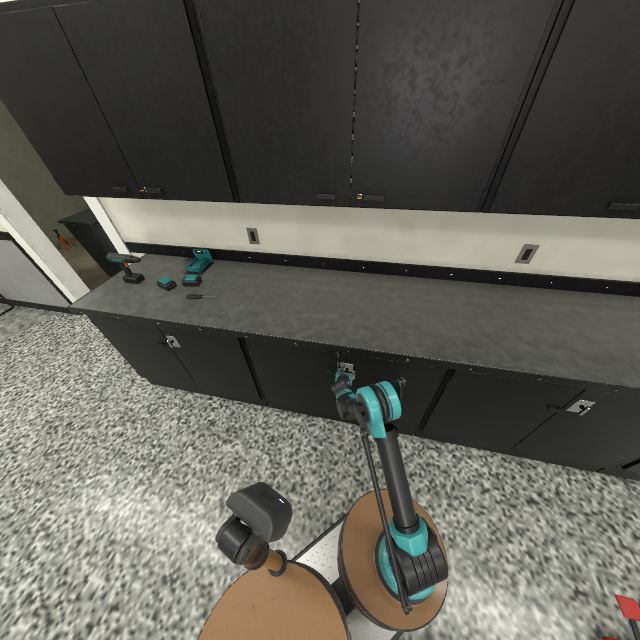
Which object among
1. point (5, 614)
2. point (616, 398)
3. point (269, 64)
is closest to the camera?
point (269, 64)

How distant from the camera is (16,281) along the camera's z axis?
9.453 feet

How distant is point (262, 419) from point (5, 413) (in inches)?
87.12

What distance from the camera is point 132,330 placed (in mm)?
1680

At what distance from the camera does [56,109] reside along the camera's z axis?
118.7 centimetres

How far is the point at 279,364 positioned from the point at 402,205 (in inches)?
43.46

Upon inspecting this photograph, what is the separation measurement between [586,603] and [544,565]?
7.07 inches

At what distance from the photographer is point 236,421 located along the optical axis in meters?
2.00

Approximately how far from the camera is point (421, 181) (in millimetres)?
1060

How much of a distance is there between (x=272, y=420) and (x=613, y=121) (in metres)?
2.31

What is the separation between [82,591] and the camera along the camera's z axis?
4.397ft

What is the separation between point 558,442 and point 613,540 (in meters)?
0.58

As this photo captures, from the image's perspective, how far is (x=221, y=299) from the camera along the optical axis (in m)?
1.62

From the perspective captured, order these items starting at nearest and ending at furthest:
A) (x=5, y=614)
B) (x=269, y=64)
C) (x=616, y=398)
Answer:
(x=269, y=64), (x=616, y=398), (x=5, y=614)

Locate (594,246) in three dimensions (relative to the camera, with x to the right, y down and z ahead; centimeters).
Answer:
(152.5, -40.8, 139.1)

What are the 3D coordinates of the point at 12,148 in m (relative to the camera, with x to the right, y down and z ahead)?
(-4.786, -2.669, 3.897)

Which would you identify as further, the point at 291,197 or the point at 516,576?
the point at 516,576

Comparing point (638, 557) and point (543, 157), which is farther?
point (638, 557)

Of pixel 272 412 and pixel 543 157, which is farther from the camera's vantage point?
pixel 272 412

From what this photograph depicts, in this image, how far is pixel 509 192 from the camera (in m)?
1.02

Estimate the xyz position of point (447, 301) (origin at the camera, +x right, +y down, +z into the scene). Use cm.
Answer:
(78.0, -11.3, 153.1)

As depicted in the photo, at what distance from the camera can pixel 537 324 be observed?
1361mm

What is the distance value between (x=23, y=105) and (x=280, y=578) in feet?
7.31
